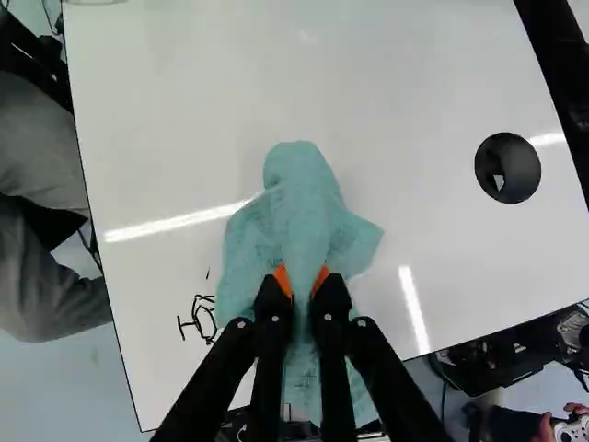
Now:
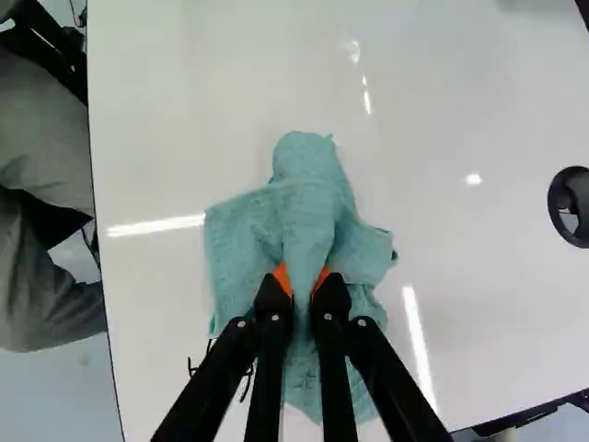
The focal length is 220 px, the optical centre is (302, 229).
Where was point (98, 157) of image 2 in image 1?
[87, 159]
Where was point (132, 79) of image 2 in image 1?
[109, 89]
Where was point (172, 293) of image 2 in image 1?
[160, 266]
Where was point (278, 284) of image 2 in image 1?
moved
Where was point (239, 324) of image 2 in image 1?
on the gripper
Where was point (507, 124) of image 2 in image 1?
[437, 104]
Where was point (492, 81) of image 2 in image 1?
[424, 66]
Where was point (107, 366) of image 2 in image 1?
[117, 358]
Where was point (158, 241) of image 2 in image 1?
[144, 225]
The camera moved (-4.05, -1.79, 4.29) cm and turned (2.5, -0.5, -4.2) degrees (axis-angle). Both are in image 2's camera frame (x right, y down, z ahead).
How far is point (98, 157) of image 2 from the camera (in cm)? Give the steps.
Same point in image 1: (87, 159)
Lens distortion: small
Corrected for the turn = (87, 159) rotated by (-2.5, 0.5, 4.2) degrees = (99, 155)
Shift in y = 155 - 157 = -2 px, too small to triangulate
Depth by eye ≈ 21.2 cm
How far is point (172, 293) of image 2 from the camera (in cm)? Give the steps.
Same point in image 1: (160, 266)
Lens distortion: small
Corrected for the turn = (160, 266) rotated by (-2.5, 0.5, 4.2) degrees = (159, 265)
Shift in y = 265 - 293 = -28 px
Pixels from centre = 265 - 229 = 36 px
Depth = (focal length * move down - pixels from centre * move ahead) / shift = (220 * (-1.79) - 36 * 4.29) / (-28) = (-393.8 - 154.44) / (-28) = -548.24 / (-28) = 19.6 cm
